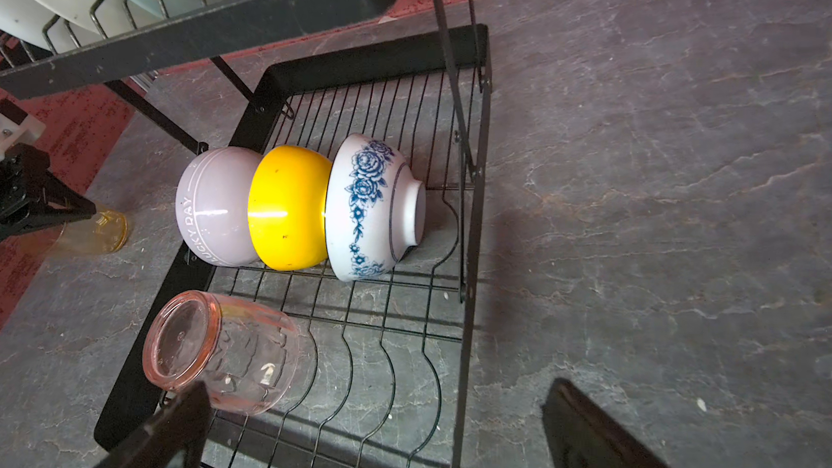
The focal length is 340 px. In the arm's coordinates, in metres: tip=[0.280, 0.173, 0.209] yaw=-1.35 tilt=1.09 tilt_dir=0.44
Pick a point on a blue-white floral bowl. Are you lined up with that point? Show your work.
Blue-white floral bowl: pixel (376, 198)
Where the gripper would land if lowered straight down: (474, 429)
Gap right in the picture ≈ -0.030 m
Gap up in the picture ≈ 0.128 m
Picture right, in the arm's axes = (cos(yaw), sin(yaw)) = (cos(-1.35), sin(-1.35)) = (0.219, -0.976)
Picture up, in the arm's axes = (-sin(yaw), cos(yaw)) = (0.976, 0.219)
Move = gap right × picture right + gap up × picture up = -0.030 × (0.219, -0.976) + 0.128 × (0.976, 0.219) = (0.118, 0.057) m
New position = tip + move = (0.280, 0.173) + (0.118, 0.057) = (0.398, 0.230) m
Distance to move = √(0.118² + 0.057²) = 0.131 m
Lined up (within 0.02 m)? 0.131 ≥ 0.02, so no
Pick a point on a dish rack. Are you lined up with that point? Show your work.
Dish rack: pixel (359, 439)
Where the gripper would land if lowered straight down: (474, 429)
Gap right in the picture ≈ -0.090 m
Gap up in the picture ≈ -0.003 m
Picture right, in the arm's axes = (cos(yaw), sin(yaw)) = (cos(-1.35), sin(-1.35)) = (0.219, -0.976)
Picture up, in the arm's axes = (-sin(yaw), cos(yaw)) = (0.976, 0.219)
Move = gap right × picture right + gap up × picture up = -0.090 × (0.219, -0.976) + (-0.003) × (0.976, 0.219) = (-0.023, 0.087) m
New position = tip + move = (0.280, 0.173) + (-0.023, 0.087) = (0.257, 0.260) m
Distance to move = √((-0.023)² + 0.087²) = 0.090 m
Lined up (within 0.02 m)? 0.090 ≥ 0.02, so no
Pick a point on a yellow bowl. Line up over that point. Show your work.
Yellow bowl: pixel (288, 189)
Where the gripper would land if lowered straight down: (474, 429)
Gap right in the picture ≈ -0.103 m
Gap up in the picture ≈ 0.153 m
Picture right, in the arm's axes = (cos(yaw), sin(yaw)) = (cos(-1.35), sin(-1.35)) = (0.219, -0.976)
Picture up, in the arm's axes = (-sin(yaw), cos(yaw)) = (0.976, 0.219)
Move = gap right × picture right + gap up × picture up = -0.103 × (0.219, -0.976) + 0.153 × (0.976, 0.219) = (0.127, 0.134) m
New position = tip + move = (0.280, 0.173) + (0.127, 0.134) = (0.407, 0.307) m
Distance to move = √(0.127² + 0.134²) = 0.185 m
Lined up before moving (within 0.02 m)? 0.185 ≥ 0.02, so no
